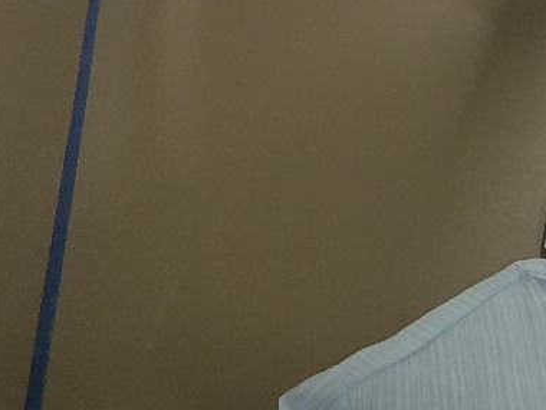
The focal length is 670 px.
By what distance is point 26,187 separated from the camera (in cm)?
48.9

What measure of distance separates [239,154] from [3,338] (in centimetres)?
19.4

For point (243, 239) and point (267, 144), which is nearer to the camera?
point (243, 239)

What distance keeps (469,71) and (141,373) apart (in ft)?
1.06

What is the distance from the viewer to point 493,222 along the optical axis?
0.44 meters

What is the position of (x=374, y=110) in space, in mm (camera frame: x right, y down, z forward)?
(76, -71, 498)

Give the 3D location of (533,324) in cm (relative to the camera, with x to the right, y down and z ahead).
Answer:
(16.2, 7.4, 40.1)

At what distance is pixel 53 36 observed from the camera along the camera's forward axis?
56.1 cm

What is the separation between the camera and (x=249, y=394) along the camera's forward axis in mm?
399

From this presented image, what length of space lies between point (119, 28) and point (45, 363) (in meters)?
0.28

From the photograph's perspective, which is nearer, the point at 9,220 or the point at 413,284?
the point at 413,284

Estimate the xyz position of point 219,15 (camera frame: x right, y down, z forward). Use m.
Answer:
(-0.044, -0.156, 0.559)

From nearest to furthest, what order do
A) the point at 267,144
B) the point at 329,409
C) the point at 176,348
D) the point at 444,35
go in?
the point at 329,409, the point at 176,348, the point at 267,144, the point at 444,35

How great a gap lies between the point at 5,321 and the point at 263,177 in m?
0.19

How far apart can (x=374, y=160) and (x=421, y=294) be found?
0.11 meters

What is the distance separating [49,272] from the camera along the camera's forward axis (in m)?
0.45

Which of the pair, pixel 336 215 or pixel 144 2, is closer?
pixel 336 215

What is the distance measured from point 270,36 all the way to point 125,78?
0.12 metres

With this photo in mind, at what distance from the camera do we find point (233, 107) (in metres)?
0.51

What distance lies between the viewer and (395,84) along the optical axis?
1.669 feet

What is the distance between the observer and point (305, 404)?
1.281ft

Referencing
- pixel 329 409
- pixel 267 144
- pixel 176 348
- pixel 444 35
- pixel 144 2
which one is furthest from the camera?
pixel 144 2

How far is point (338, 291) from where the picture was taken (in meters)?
0.43
